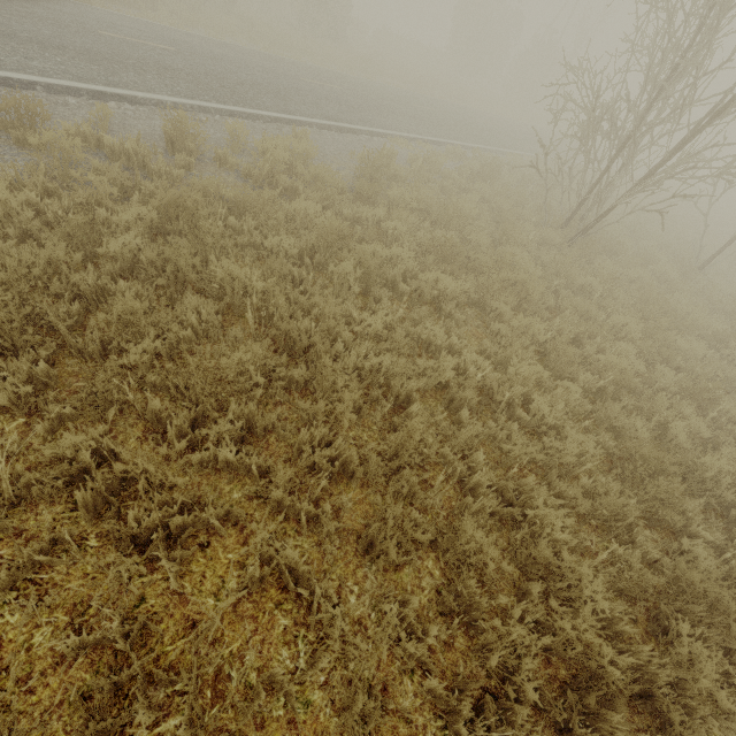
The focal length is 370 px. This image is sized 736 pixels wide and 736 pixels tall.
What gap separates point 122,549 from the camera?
248 centimetres

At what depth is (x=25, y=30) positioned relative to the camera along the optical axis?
750 cm

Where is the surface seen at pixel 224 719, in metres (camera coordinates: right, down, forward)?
(-0.84, 2.06, 2.16)

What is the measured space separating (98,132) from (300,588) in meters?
7.60

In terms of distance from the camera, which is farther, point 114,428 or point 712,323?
point 712,323

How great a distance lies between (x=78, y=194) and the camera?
454 cm

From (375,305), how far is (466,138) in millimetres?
13484

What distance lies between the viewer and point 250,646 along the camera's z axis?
7.65 feet

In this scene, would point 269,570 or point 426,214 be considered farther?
point 426,214

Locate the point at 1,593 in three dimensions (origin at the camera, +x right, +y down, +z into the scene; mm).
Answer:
(-2169, 1338, 2180)

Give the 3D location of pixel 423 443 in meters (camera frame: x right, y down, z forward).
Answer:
(0.54, 0.73, 3.56)

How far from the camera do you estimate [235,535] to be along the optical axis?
283cm

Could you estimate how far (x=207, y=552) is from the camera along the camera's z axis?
2695 mm

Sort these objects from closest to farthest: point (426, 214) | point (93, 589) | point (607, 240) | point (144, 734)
point (144, 734) → point (93, 589) → point (426, 214) → point (607, 240)

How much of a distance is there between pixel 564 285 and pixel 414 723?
766 centimetres

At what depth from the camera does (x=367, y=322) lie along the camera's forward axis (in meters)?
4.39

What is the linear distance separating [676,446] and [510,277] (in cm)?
326

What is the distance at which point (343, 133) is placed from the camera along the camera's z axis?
1055cm

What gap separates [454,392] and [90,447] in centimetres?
345

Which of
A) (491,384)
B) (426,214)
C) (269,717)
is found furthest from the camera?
(426,214)

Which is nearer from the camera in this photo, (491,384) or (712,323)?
(491,384)

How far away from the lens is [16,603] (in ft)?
7.26

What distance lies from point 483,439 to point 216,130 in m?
8.21
